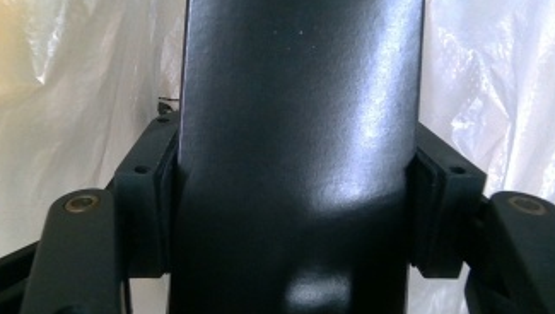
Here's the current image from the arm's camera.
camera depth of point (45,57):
12.2 cm.
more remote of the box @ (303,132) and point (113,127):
Point (113,127).
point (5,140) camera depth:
12.2 cm.
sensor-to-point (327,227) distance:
8.8 cm.
